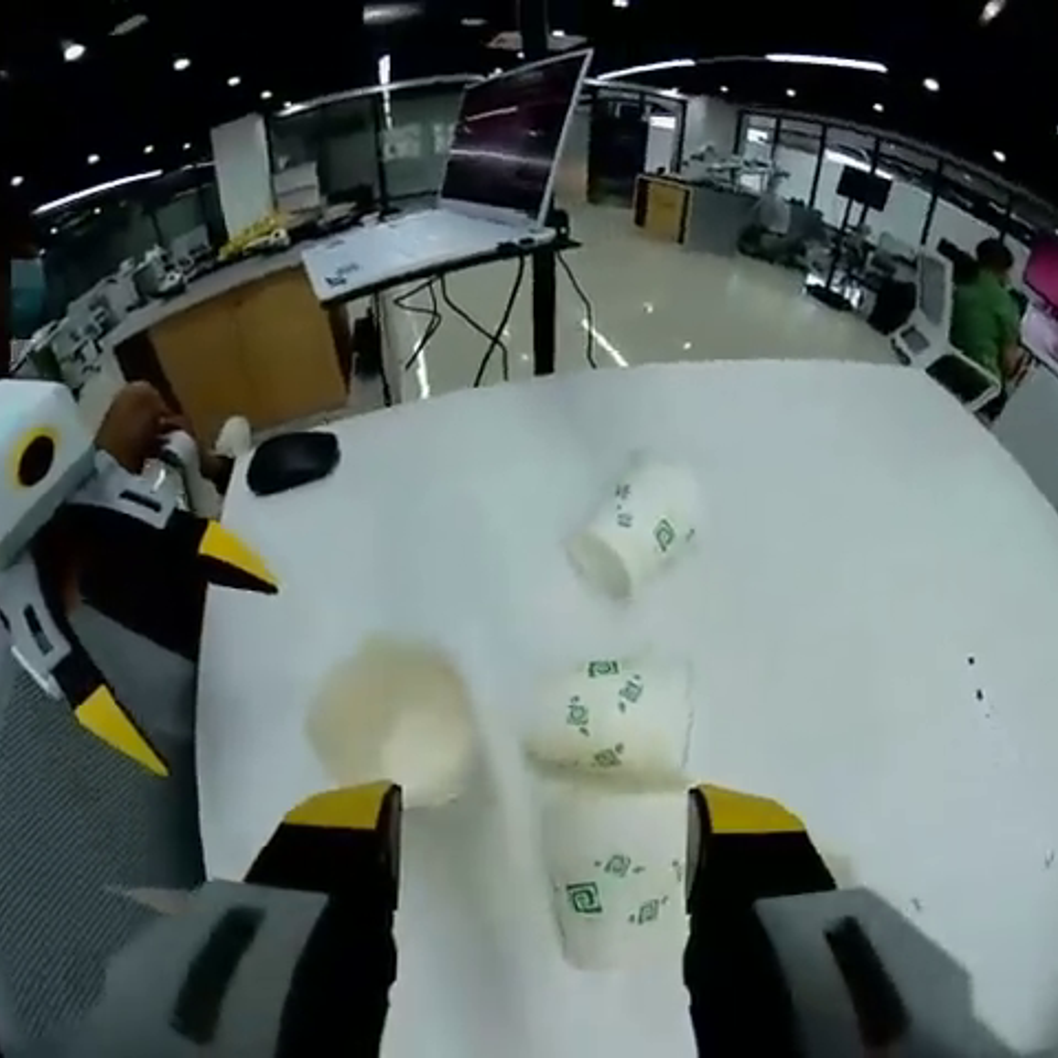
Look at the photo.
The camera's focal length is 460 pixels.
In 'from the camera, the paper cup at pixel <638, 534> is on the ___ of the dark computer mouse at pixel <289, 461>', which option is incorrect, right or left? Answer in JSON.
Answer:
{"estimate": "left"}
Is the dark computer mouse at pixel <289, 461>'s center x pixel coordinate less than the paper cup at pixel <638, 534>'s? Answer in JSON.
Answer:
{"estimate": "yes"}
